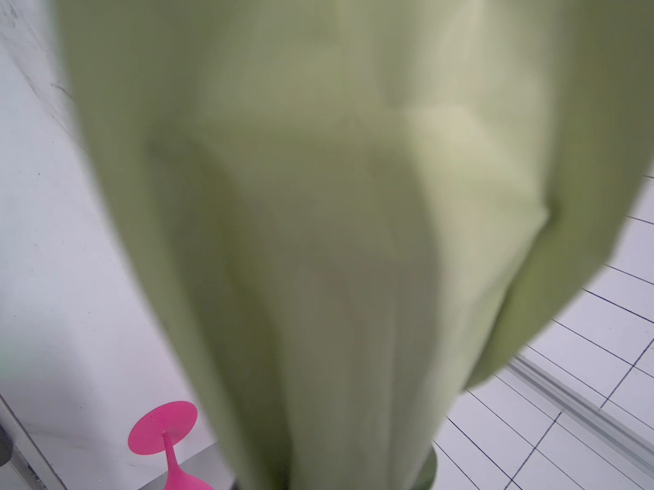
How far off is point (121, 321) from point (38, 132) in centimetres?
15.5

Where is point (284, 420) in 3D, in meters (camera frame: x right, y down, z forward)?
(-0.011, 0.043, 0.079)

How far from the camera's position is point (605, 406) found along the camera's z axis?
1.721 ft

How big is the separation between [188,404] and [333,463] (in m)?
0.353

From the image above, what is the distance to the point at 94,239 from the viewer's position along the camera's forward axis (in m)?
0.224

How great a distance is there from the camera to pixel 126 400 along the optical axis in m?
0.298

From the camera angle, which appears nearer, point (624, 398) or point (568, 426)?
point (624, 398)

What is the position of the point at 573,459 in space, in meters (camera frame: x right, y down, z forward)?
(0.444, 0.360, 0.556)

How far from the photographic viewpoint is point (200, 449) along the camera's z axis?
15.65 inches

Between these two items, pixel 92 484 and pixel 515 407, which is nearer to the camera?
pixel 92 484

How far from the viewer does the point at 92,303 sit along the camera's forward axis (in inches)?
9.52

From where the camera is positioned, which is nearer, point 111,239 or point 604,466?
point 111,239

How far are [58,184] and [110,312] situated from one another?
110mm

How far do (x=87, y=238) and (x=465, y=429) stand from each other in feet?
2.316

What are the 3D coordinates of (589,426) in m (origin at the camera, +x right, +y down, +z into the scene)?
(0.458, 0.296, 0.539)

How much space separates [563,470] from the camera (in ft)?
1.848

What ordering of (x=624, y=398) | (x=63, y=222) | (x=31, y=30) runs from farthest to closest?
1. (x=624, y=398)
2. (x=63, y=222)
3. (x=31, y=30)

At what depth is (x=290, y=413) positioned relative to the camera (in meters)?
0.079

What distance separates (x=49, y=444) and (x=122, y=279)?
0.548 ft

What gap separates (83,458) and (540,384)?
0.726 m

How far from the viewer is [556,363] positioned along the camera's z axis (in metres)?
0.577

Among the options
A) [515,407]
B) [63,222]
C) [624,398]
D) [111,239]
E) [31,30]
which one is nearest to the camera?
[31,30]

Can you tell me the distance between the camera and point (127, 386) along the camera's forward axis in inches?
11.52
